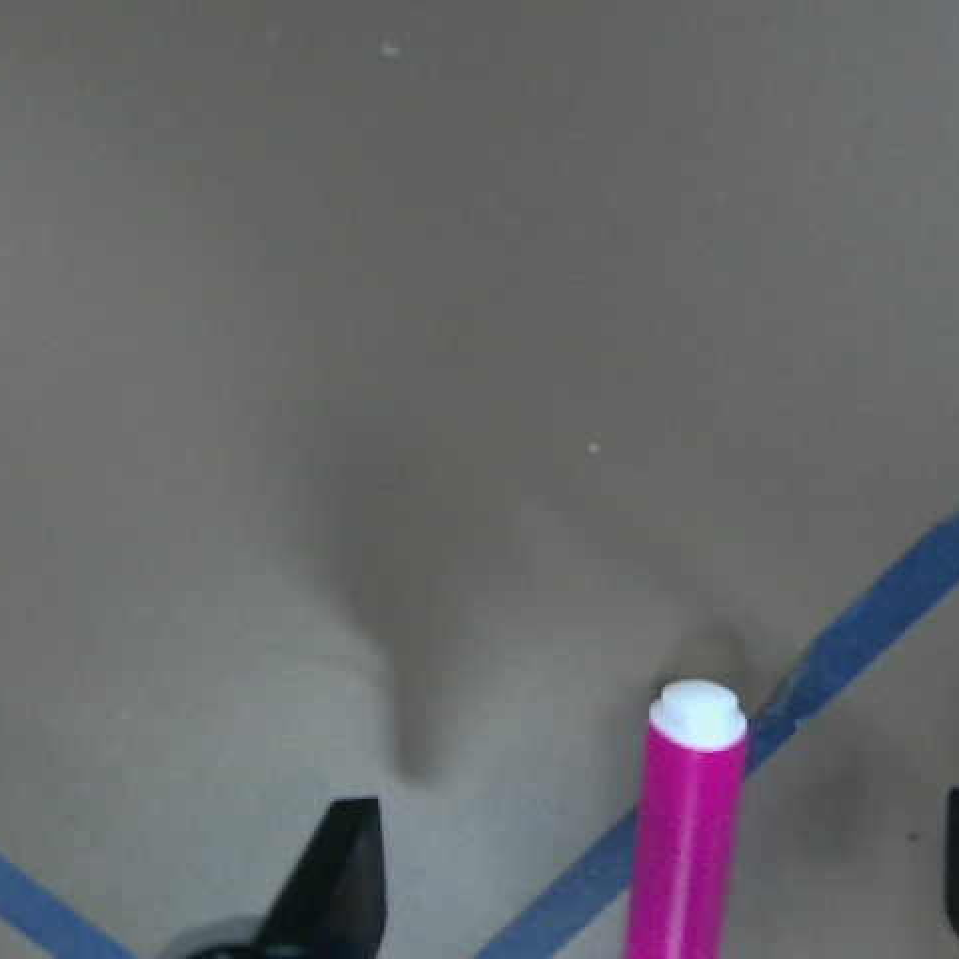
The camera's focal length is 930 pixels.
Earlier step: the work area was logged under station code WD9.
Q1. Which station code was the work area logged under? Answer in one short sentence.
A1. The work area was logged under station code WD9.

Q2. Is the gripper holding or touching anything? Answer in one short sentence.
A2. No, neither of the visible dark fingers is seen touching anything.

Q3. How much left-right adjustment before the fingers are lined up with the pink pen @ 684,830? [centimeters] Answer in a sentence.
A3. The side offset from the fingertips to the pink pen @ 684,830 works out to 0.3 cm to the right.

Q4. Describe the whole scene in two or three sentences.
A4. A plain grey-brown surface fills most of the view, with strips of blue tape running diagonally across its lower part. A bright pink marker-like stick with a white end stands out near the bottom, to the right of centre. Dark gripper parts show at the lower left and right edge, and soft shadows fall on the surface.

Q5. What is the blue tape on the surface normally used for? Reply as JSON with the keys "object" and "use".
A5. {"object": "blue tape", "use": "masking or marking out areas on a surface"}

